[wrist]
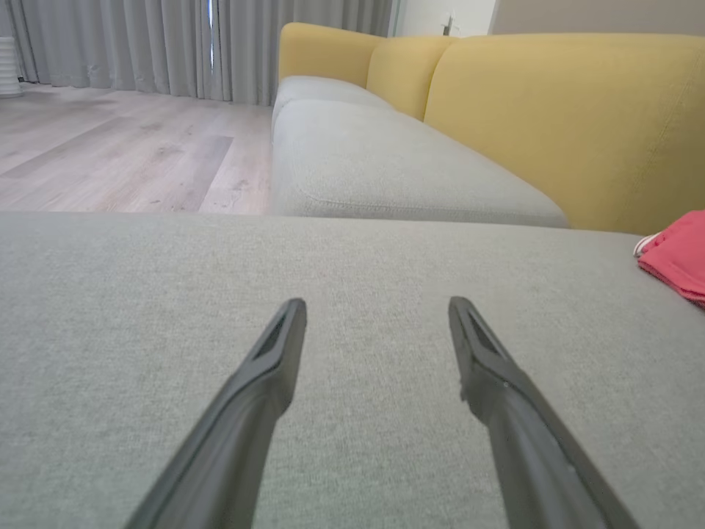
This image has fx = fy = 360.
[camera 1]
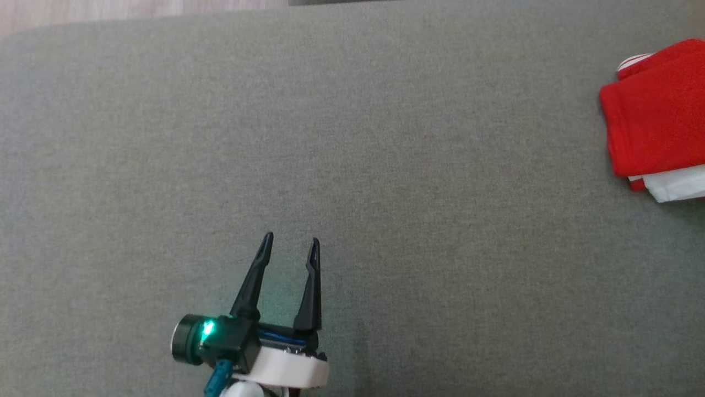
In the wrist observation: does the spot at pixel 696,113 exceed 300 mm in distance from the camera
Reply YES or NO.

YES

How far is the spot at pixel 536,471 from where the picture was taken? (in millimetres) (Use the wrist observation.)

54 mm

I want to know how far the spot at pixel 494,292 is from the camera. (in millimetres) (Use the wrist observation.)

279 mm

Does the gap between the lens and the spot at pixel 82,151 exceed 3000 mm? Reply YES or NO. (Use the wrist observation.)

NO

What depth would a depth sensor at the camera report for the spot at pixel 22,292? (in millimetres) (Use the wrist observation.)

226 mm

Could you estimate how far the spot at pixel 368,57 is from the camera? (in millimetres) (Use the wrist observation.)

2467 mm

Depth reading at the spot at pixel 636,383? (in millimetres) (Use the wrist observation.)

211 mm

